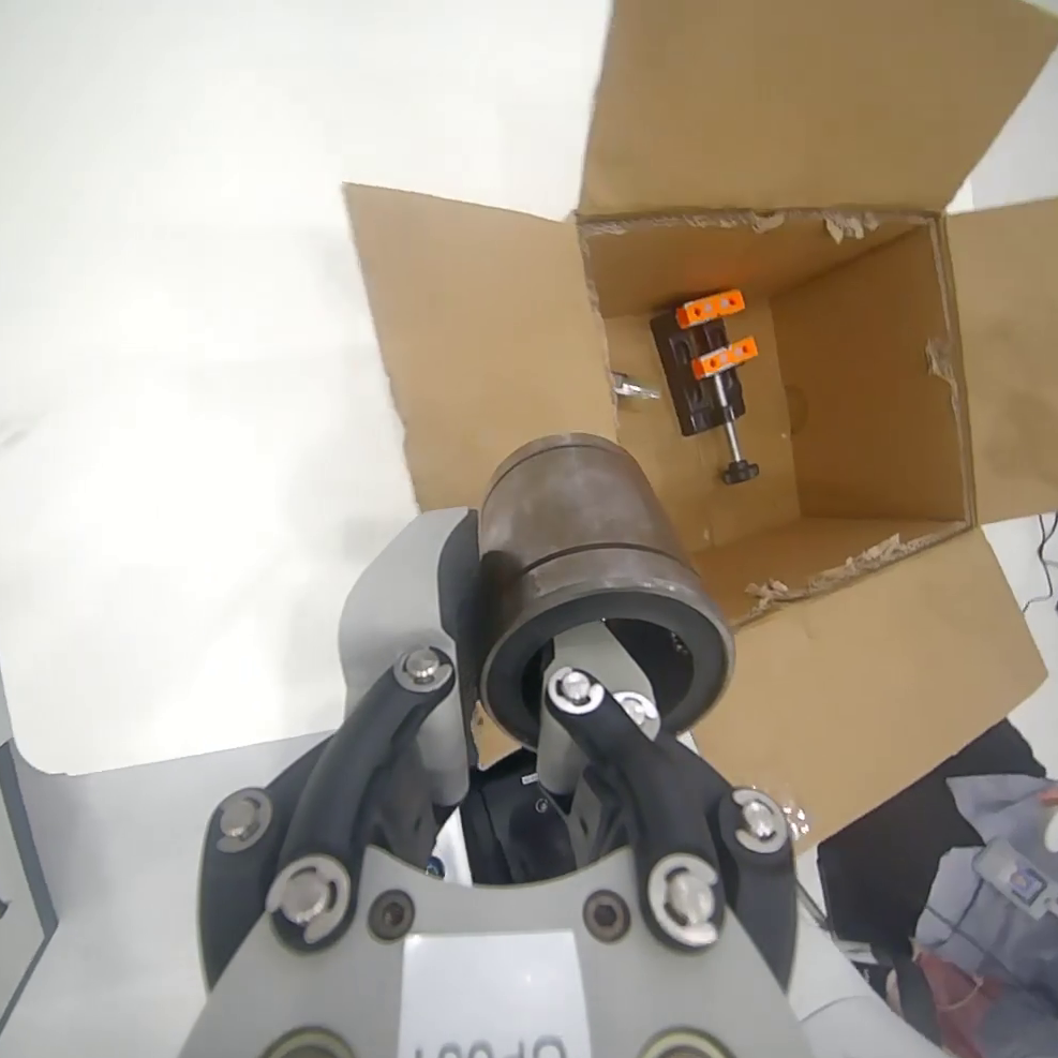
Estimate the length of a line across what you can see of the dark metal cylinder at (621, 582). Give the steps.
True span ≈ 4.5 cm
Opposite edges: (482, 596), (696, 575)
Span in pixels = √((696 − 482)² + (596 − 575)²) = 215 px
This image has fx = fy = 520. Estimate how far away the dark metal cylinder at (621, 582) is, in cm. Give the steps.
Distance = focal length × true span / span in pixels = 520 × 4.5 / 215 = 10.9 cm
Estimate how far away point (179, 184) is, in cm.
31.8
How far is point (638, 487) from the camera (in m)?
0.131
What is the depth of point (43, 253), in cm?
29.5
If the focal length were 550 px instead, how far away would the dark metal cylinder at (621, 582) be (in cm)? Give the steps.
Distance = focal length × true span / span in pixels = 550 × 4.5 / 215 = 11.5 cm
